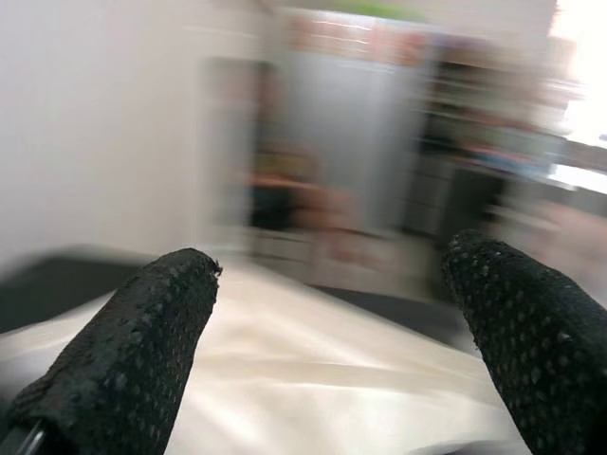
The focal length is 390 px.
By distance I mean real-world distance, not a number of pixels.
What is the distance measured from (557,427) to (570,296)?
0.021 meters

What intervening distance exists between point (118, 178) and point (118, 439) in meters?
0.861

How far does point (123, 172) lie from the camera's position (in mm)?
829

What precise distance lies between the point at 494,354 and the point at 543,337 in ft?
0.046

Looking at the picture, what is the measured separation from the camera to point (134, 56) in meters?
0.817

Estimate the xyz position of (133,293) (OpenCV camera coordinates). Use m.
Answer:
(-0.032, 0.013, 0.071)

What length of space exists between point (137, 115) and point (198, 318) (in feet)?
2.835

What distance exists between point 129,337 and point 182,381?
0.018 meters

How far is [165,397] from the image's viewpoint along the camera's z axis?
0.066 m

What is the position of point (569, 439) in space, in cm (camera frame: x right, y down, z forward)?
(4.0, 3.3, 5.9)

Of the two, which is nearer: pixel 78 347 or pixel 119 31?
pixel 78 347

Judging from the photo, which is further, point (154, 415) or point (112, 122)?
point (112, 122)

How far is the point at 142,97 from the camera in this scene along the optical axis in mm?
842

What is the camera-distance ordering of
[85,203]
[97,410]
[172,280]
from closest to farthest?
[97,410]
[172,280]
[85,203]

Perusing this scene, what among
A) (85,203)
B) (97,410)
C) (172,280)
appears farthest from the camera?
(85,203)

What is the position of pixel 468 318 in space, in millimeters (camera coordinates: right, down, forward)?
(37, 21, 88)

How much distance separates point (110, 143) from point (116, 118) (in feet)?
0.174

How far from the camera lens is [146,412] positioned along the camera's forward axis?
6.1 cm

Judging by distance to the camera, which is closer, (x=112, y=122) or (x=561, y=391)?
(x=561, y=391)

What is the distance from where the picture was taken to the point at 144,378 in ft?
0.201

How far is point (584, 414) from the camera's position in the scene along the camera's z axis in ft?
0.185

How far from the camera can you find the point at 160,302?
7.0cm

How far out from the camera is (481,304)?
8.2 centimetres
